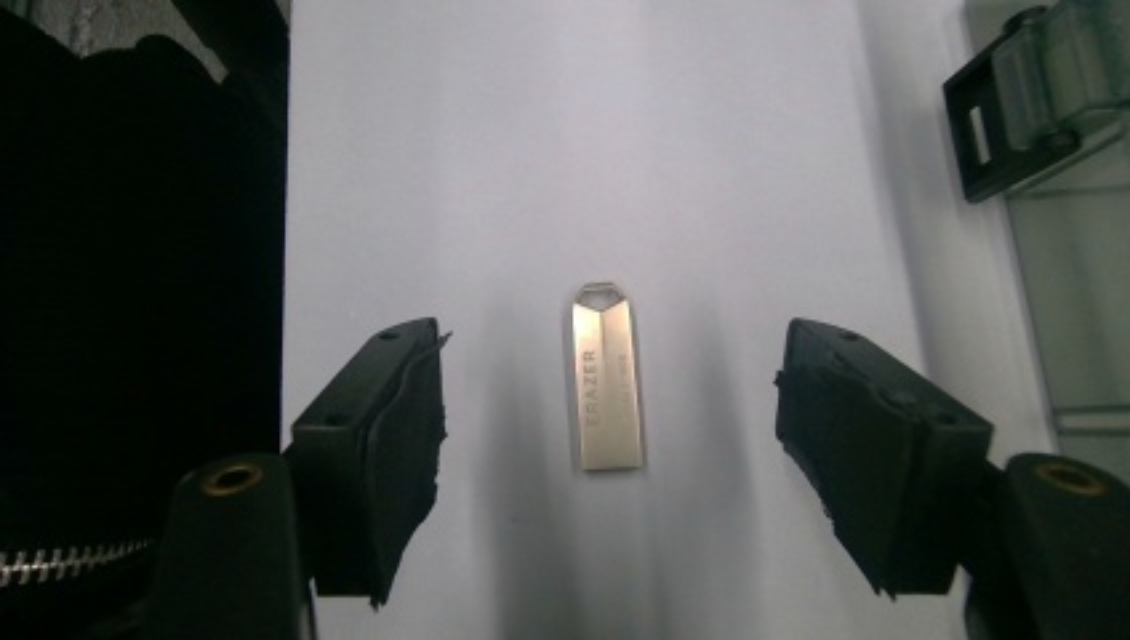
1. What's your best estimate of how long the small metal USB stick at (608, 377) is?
3.8 cm
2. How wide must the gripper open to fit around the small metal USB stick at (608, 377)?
1.3 cm
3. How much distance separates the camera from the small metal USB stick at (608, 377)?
12.0 cm
